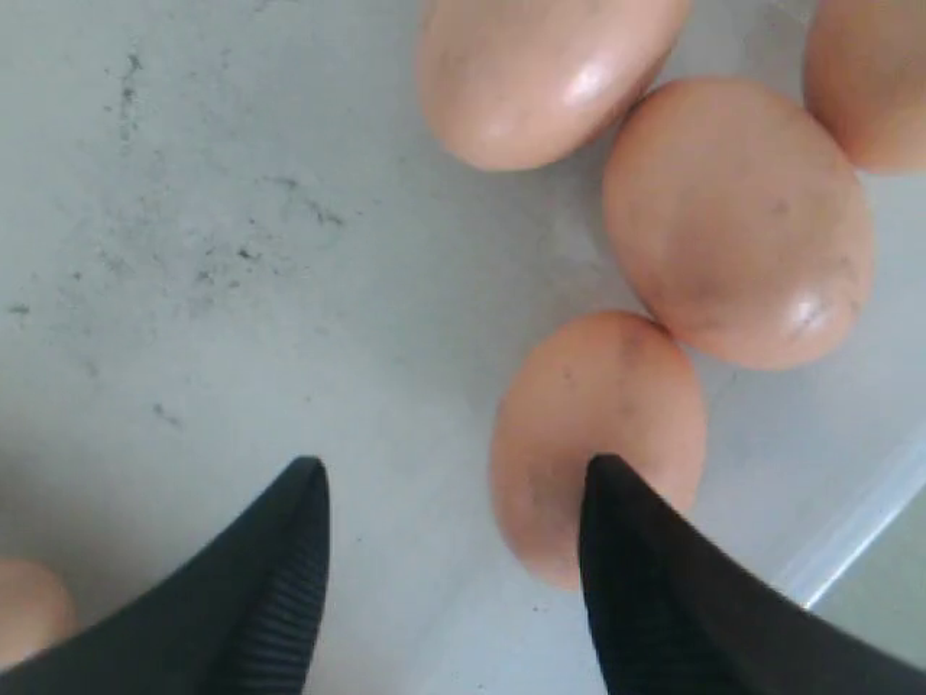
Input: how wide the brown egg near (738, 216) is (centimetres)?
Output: 5.3 cm
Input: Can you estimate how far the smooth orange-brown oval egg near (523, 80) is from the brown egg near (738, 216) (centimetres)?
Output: 4.2 cm
